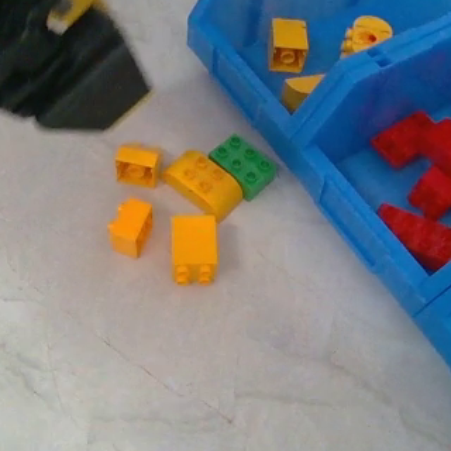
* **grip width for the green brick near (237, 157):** 0.030 m
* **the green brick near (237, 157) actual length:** 0.050 m
